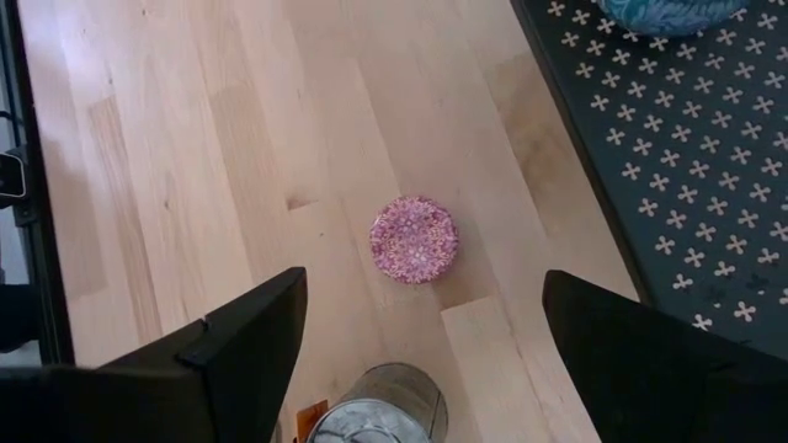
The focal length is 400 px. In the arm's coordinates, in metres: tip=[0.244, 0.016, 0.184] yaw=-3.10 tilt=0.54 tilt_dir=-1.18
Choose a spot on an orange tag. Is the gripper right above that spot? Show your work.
Orange tag: at (308, 417)
Going straight down, the gripper lands at: (460, 281)
Offset right in the picture: about -0.088 m
Offset up in the picture: about -0.080 m
Picture right, in the arm's axes = (cos(yaw), sin(yaw)) = (cos(-3.10), sin(-3.10)) = (-0.999, -0.042)
Picture up, in the arm's axes = (-sin(yaw), cos(yaw)) = (0.042, -0.999)
Move = offset right * picture right + offset up * picture up = -0.088 * (-0.999, -0.042) + (-0.080) * (0.042, -0.999) = (0.085, 0.084) m
New position = tip + move = (0.244, 0.016) + (0.085, 0.084) = (0.329, 0.100) m
Length of the move = sqrt(0.085^2 + 0.084^2) = 0.120 m
Lined up (within 0.02 m)? 0.120 >= 0.02, so no
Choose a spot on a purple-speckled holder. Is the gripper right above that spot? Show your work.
Purple-speckled holder: at (414, 239)
Going straight down, the gripper lands at: (460, 281)
Offset right in the picture: about -0.030 m
Offset up in the picture: about 0.029 m
Picture right, in the arm's axes = (cos(yaw), sin(yaw)) = (cos(-3.10), sin(-3.10)) = (-0.999, -0.042)
Picture up, in the arm's axes = (-sin(yaw), cos(yaw)) = (0.042, -0.999)
Move = offset right * picture right + offset up * picture up = -0.030 * (-0.999, -0.042) + 0.029 * (0.042, -0.999) = (0.031, -0.028) m
New position = tip + move = (0.244, 0.016) + (0.031, -0.028) = (0.275, -0.012) m
Length of the move = sqrt(0.031^2 + (-0.028)^2) = 0.042 m
Lined up (within 0.02 m)? 0.042 >= 0.02, so no
